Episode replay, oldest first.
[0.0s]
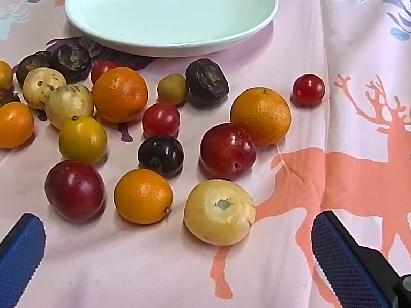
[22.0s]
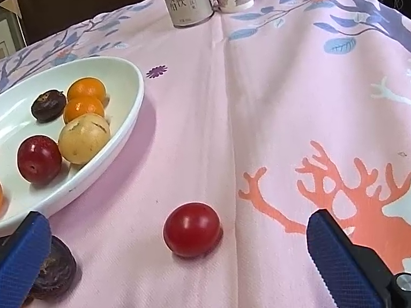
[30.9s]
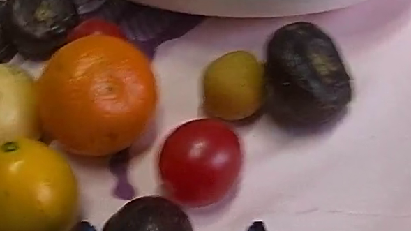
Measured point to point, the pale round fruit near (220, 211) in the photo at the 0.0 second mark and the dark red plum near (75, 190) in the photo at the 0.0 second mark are 9 cm apart.
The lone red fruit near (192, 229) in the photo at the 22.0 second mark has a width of 3 cm.
